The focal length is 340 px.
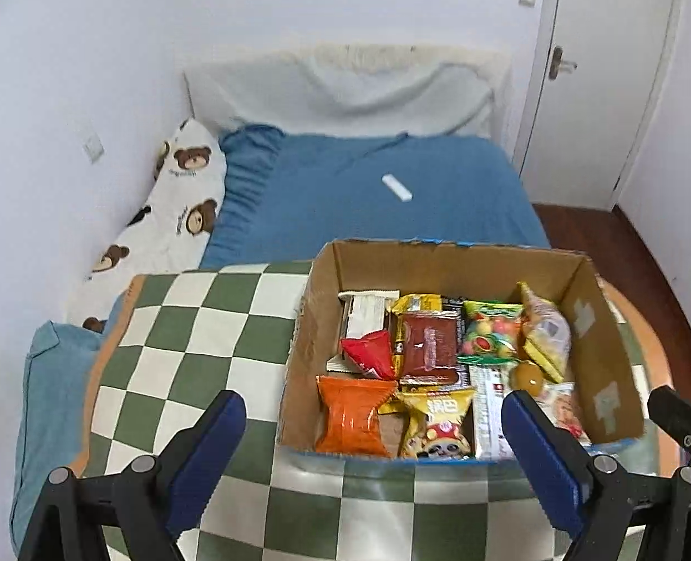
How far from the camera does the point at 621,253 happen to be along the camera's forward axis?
1.66 meters

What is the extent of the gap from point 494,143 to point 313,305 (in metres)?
1.57

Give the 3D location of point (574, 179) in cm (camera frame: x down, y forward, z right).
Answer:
(-69.3, 181.7, 149.7)

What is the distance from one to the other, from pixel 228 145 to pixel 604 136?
7.275 feet

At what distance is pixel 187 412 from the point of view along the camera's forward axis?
0.40 metres

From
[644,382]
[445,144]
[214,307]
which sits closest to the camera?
[644,382]

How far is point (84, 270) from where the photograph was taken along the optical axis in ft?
3.19

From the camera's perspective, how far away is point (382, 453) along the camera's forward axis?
0.34 meters

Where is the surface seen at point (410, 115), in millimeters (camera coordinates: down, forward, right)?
(-833, 1555, 313)

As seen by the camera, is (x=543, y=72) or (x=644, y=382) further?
(x=543, y=72)

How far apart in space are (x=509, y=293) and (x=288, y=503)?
41.0cm

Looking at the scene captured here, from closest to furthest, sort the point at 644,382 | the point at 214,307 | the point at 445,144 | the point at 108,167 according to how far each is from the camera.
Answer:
the point at 644,382 < the point at 214,307 < the point at 108,167 < the point at 445,144

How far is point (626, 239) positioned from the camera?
5.719 feet

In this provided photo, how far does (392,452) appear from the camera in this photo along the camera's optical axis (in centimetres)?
35.7

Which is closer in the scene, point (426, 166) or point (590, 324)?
point (590, 324)

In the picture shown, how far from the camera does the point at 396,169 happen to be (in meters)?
1.41

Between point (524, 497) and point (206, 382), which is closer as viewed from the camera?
point (524, 497)

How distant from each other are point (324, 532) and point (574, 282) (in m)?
0.47

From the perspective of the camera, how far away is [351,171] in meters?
1.42

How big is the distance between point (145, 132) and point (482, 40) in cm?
165.6

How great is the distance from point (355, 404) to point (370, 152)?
1355 mm

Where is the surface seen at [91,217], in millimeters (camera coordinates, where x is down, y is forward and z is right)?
(-241, 994, -949)

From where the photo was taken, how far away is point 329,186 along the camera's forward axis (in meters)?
1.37
